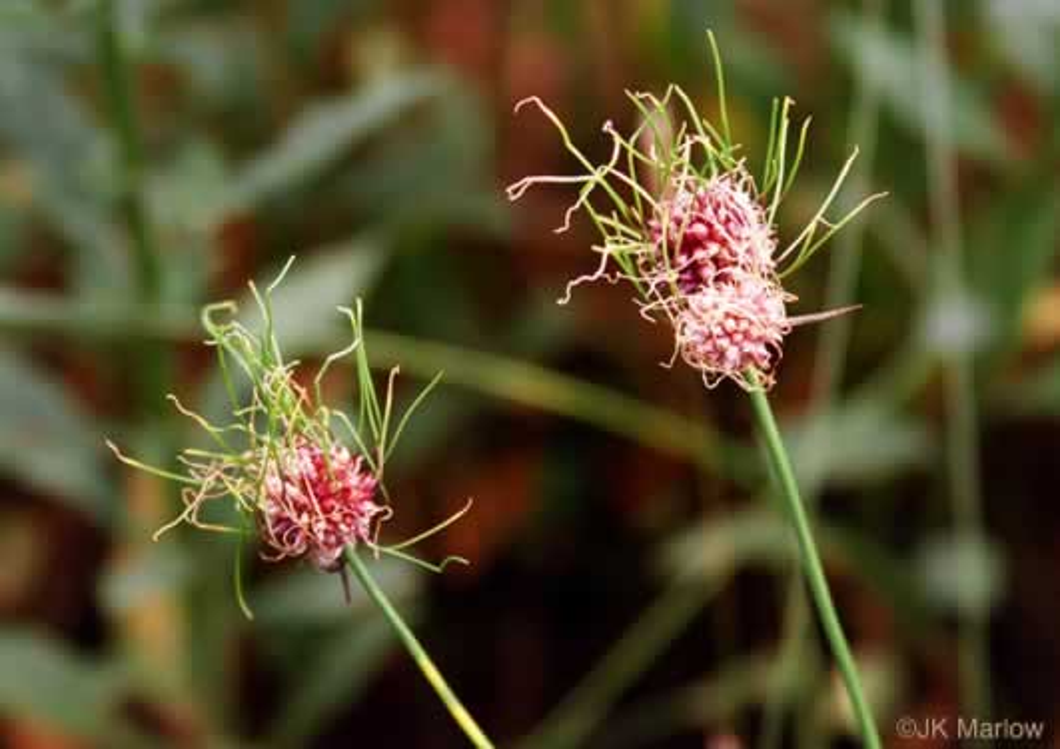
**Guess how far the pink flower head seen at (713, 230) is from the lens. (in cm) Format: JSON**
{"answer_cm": 38.5}

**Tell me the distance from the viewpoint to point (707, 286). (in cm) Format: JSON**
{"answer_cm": 38.3}

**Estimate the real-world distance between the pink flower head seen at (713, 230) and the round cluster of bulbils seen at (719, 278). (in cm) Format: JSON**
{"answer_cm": 0.8}

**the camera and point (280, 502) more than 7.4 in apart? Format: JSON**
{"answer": true}

